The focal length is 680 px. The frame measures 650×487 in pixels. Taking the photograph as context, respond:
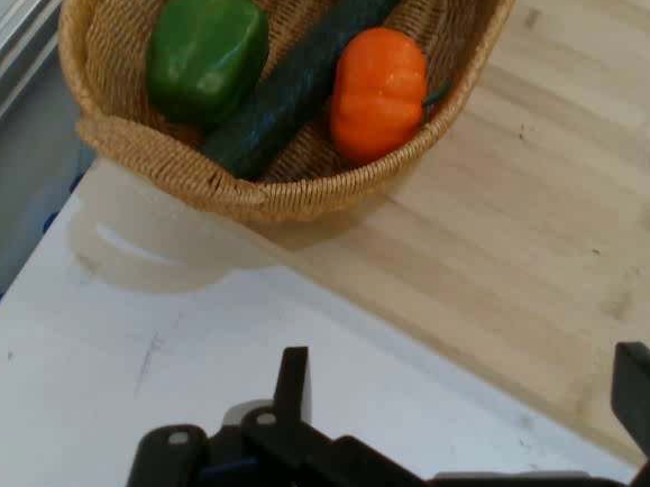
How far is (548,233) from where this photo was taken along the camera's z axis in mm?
455

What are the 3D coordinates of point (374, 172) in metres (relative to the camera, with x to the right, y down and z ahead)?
(0.028, -0.041, 0.387)

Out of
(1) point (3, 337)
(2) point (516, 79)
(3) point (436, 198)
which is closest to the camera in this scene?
(1) point (3, 337)

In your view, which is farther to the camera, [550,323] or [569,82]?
[569,82]

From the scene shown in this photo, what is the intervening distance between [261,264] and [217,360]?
2.71 inches

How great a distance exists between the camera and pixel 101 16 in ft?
1.52

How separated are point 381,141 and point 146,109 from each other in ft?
0.58

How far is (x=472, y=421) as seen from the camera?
397 mm

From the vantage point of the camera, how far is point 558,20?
54.0 centimetres

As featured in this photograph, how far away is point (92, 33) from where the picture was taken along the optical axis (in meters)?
0.46

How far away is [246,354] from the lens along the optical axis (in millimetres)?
412

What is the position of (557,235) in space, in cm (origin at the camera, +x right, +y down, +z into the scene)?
(15.5, -0.6, 45.4)

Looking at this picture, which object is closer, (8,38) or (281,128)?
(281,128)

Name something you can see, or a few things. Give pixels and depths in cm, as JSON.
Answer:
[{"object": "cutting board", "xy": [556, 203], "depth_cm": 46.6}, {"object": "basket", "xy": [253, 193], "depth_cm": 37.5}, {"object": "cucumber", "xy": [298, 80], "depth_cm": 44.6}]

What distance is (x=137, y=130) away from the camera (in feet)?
1.24

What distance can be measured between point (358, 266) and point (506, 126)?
158mm

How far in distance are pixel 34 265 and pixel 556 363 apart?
331 millimetres

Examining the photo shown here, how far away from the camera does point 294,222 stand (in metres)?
0.45
